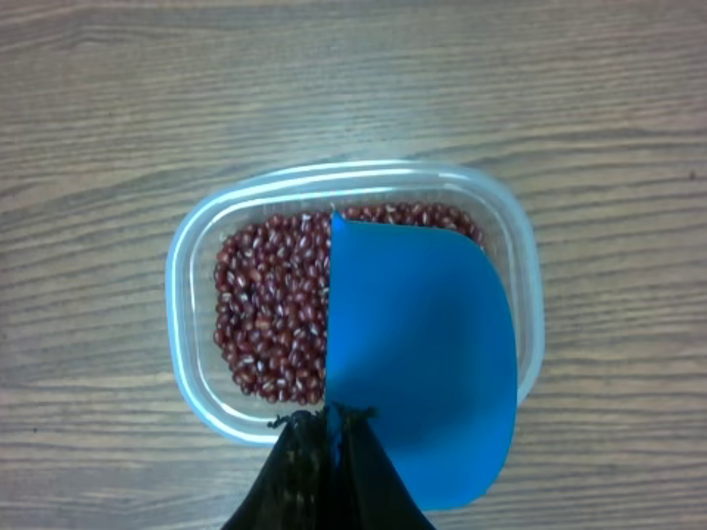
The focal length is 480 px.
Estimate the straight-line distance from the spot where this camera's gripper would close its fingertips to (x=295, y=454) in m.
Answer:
0.024

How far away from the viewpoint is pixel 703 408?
27.1cm

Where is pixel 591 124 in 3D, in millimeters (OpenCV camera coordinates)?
(135, -80, 273)

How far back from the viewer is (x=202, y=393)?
0.205 metres

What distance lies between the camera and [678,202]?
27.1 cm

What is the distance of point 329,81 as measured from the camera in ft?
0.905

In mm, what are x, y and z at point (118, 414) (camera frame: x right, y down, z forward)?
(-139, 88, 278)

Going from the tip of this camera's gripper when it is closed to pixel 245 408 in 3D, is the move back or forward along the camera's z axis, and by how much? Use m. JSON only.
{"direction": "forward", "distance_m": 0.119}

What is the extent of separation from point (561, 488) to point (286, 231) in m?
0.212

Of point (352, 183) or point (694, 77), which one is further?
point (694, 77)

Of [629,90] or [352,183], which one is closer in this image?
[352,183]

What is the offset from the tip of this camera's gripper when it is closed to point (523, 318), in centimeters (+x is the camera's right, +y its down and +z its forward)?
(7.6, -1.1, 11.2)

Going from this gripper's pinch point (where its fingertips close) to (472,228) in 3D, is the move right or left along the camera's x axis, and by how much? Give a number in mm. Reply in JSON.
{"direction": "right", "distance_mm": 59}

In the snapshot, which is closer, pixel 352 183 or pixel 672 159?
pixel 352 183

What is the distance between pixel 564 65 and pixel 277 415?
0.247m

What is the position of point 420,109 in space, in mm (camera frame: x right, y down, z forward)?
(38, -89, 275)

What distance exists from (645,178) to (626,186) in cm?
1.1

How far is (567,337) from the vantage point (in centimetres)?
27.2

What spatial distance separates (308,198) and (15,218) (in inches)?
7.66

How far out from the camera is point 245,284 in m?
0.218

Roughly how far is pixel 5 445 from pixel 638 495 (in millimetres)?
371

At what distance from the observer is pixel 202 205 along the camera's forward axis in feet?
0.668

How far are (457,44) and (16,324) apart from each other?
30.8cm

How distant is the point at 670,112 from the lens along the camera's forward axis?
0.272 meters

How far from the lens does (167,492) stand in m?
0.277
